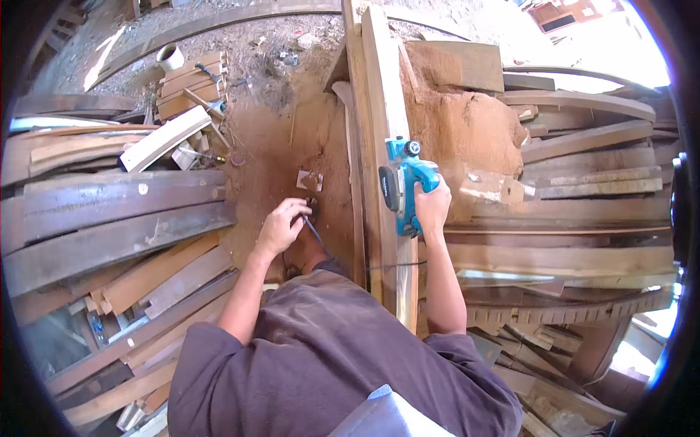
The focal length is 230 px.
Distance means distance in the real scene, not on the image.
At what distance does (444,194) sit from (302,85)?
119.7cm

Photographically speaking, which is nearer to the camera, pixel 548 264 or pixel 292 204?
pixel 292 204

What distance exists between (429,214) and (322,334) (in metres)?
0.317

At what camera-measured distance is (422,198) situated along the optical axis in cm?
46.6

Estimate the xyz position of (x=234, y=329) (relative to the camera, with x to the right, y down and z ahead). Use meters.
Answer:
(-0.228, 0.245, 0.378)

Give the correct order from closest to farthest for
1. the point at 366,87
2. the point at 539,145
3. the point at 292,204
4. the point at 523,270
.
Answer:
the point at 292,204 < the point at 366,87 < the point at 523,270 < the point at 539,145

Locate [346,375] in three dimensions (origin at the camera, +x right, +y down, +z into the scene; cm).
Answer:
(0.2, 19.0, 20.9)

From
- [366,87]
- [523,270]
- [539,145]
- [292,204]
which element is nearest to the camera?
[292,204]

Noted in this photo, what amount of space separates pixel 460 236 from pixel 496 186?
32.7 cm

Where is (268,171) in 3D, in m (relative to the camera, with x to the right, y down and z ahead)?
(-0.465, -0.243, 1.295)

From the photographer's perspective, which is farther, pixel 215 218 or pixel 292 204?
pixel 215 218

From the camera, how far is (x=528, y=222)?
813mm

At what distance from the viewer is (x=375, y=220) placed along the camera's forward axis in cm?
74.4

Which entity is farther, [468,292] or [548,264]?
[468,292]

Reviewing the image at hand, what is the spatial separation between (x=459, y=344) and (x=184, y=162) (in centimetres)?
138.3

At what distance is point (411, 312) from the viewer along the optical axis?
0.650m

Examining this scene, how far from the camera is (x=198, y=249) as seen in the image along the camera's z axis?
0.982 m

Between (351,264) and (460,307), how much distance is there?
969 mm

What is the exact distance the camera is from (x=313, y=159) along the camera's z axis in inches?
52.55

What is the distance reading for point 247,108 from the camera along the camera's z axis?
1206 millimetres

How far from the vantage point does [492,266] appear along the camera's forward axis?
35.96 inches

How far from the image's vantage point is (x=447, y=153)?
103.3 cm

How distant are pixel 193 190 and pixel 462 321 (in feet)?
3.927
